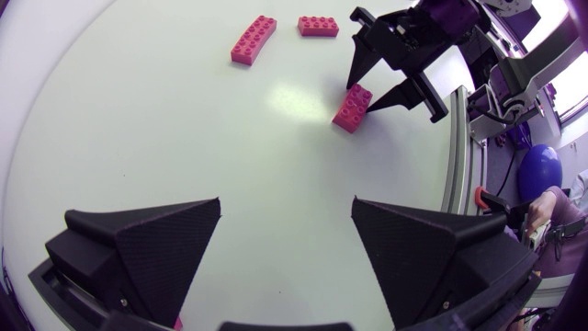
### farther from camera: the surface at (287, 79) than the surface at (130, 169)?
Yes.

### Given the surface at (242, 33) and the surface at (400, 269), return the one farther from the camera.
The surface at (242, 33) is the more distant one.

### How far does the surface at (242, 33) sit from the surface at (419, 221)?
Looks like 13.3 in.

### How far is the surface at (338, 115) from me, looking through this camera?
Depth: 9.6 in.

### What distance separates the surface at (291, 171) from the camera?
About 9.3 in from the camera.

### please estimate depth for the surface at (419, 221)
About 2.2 in from the camera.

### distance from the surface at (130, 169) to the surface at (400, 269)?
Close to 11.2 in.

